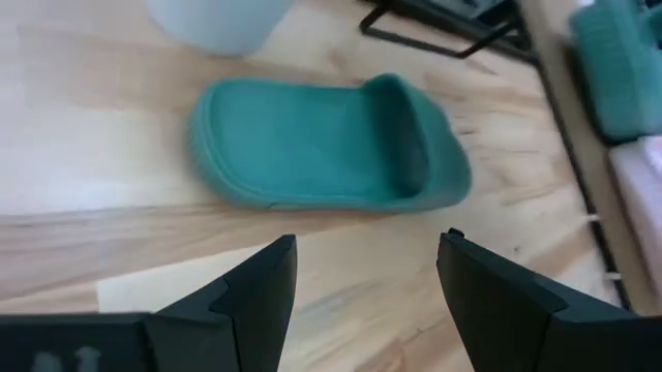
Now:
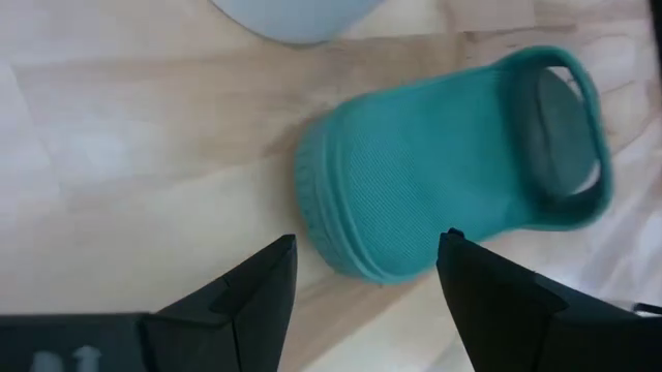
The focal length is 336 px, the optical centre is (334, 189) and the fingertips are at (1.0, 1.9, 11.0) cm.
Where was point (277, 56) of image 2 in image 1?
[195, 58]
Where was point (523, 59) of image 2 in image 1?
[376, 84]
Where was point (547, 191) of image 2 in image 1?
[410, 181]
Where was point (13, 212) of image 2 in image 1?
out of view
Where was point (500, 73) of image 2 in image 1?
[363, 95]
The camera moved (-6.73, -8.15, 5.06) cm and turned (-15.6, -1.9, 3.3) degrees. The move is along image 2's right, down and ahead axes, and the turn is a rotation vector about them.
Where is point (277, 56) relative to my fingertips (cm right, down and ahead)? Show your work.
Match in image 1: (195, 58)
Lens distortion: small
Corrected for the turn = (195, 58) rotated by (15.6, 1.9, -3.3) degrees = (176, -50)
Parallax in y = -50 − 56 = -106 px
Pixels from centre = -50 − 189 = -239 px
Depth = (focal length × move down − pixels from centre × move ahead) ÷ parallax = (336 × (-8.15) − (-239) × 5.06) ÷ (-106) = (-2738.4 − (-1209.34)) ÷ (-106) = -1529.06 ÷ (-106) = 14.4 cm
Right of the camera = (x − centre x) × depth ÷ focal length = (277 − 334) × 14.4 ÷ 336 = -2.4 cm
Down from the camera = (y − centre y) × depth ÷ focal length = (56 − 189) × 14.4 ÷ 336 = -5.7 cm
Offset = (right, down, depth) − fingertips = (-2.4, -5.7, 14.4) − (1.0, 1.9, 11.0) = (-3.4, -7.6, 3.4) cm
Between the fingers? no
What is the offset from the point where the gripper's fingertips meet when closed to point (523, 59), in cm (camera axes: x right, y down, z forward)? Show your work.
Match in image 1: (376, 84)
Lens distortion: small
Corrected for the turn = (376, 84) rotated by (15.6, 1.9, -3.3) degrees = (384, -33)
Parallax in x = 384 − 523 = -139 px
Pixels from centre = 384 − 334 = 50 px
Depth = (focal length × move right − pixels from centre × move ahead) ÷ parallax = (336 × (-6.73) − 50 × 5.06) ÷ (-139) = (-2261.28 − 253) ÷ (-139) = -2514.28 ÷ (-139) = 18.1 cm
Right of the camera ≈ 10.3 cm
Down from the camera ≈ -7.1 cm
Offset = (right, down, depth) − fingertips = (10.3, -7.1, 18.1) − (1.0, 1.9, 11.0) = (9.3, -9.0, 7.1) cm
Between the fingers? no
